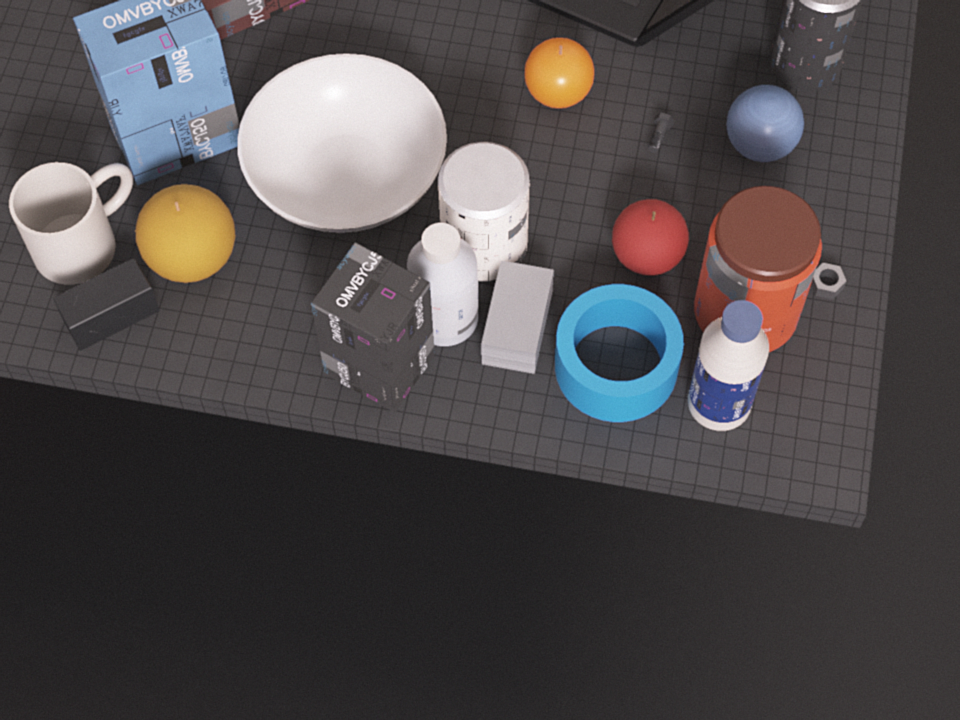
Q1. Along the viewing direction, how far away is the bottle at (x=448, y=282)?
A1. ~4.5 ft

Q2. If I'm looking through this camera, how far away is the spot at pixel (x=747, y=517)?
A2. ~7.8 ft

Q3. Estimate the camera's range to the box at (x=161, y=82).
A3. ~4.7 ft

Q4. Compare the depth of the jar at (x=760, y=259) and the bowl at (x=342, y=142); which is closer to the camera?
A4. the jar

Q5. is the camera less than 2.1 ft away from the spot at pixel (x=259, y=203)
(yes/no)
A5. no

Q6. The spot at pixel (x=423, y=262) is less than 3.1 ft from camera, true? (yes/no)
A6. no

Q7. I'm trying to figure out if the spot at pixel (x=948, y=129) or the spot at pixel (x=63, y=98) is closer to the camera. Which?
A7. the spot at pixel (x=63, y=98)

